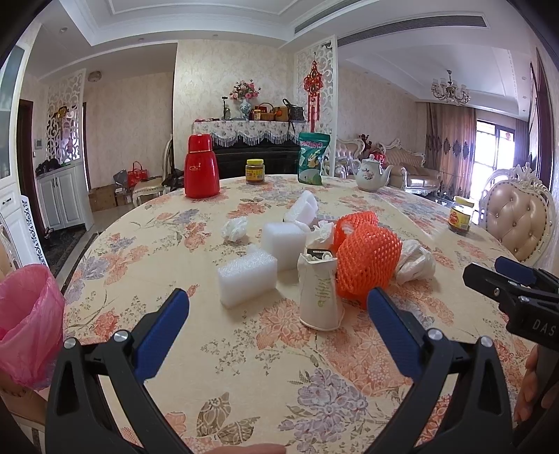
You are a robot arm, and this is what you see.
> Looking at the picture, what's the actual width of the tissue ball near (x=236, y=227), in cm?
I'd put it at 5 cm.
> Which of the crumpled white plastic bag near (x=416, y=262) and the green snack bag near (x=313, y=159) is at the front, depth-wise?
Going with the crumpled white plastic bag.
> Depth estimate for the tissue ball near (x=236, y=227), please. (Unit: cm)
Its depth is about 44 cm.
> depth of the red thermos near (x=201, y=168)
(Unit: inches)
Estimated at 28 in.
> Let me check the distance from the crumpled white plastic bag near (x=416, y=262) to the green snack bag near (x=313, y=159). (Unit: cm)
Just about 74 cm.
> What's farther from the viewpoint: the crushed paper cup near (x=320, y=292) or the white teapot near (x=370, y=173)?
That would be the white teapot.
